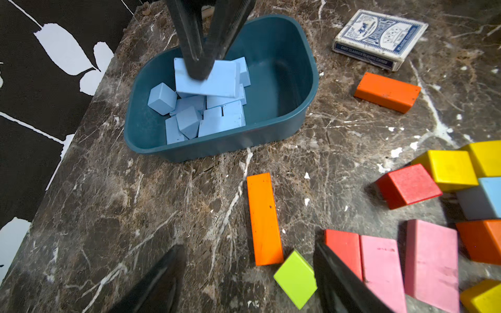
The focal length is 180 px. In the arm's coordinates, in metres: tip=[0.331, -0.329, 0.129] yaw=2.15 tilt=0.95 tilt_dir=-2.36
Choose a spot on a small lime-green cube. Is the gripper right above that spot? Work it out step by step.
Small lime-green cube: at (295, 279)
Where the gripper would land: (272, 246)
Offset right in the image ≈ 0.020 m
Offset up in the image ≈ -0.024 m
Image right, in the arm's axes = (cos(yaw), sin(yaw)) = (cos(2.15), sin(2.15)) = (-0.547, 0.837)
Image up, in the arm's axes = (-sin(yaw), cos(yaw)) = (-0.837, -0.547)
Move = offset right * image right + offset up * image up = 0.020 * (-0.547, 0.837) + (-0.024) * (-0.837, -0.547) = (0.009, 0.030) m
Target = tip + move = (0.331, -0.329) + (0.009, 0.030) = (0.340, -0.299) m
Distance to move = sqrt(0.009^2 + 0.030^2) = 0.031 m
Lined up (within 0.02 m)? 0.031 >= 0.02, so no
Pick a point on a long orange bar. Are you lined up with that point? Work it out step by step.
Long orange bar: at (264, 220)
Where the gripper would land: (272, 246)
Offset right in the image ≈ -0.006 m
Offset up in the image ≈ 0.024 m
Image right, in the arm's axes = (cos(yaw), sin(yaw)) = (cos(2.15), sin(2.15)) = (-0.547, 0.837)
Image up, in the arm's axes = (-sin(yaw), cos(yaw)) = (-0.837, -0.547)
Move = offset right * image right + offset up * image up = -0.006 * (-0.547, 0.837) + 0.024 * (-0.837, -0.547) = (-0.017, -0.018) m
Target = tip + move = (0.331, -0.329) + (-0.017, -0.018) = (0.314, -0.347) m
Distance to move = sqrt((-0.017)^2 + (-0.018)^2) = 0.025 m
Lined up (within 0.02 m)? 0.025 >= 0.02, so no
